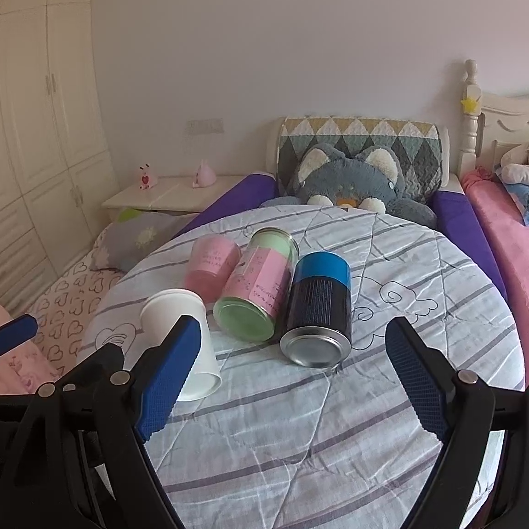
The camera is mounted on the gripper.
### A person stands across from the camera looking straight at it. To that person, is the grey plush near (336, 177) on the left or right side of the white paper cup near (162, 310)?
left

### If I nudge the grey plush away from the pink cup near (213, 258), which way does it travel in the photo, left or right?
right

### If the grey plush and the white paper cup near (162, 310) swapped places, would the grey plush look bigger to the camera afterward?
yes

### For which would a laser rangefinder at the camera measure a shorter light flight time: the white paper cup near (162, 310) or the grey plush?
the white paper cup

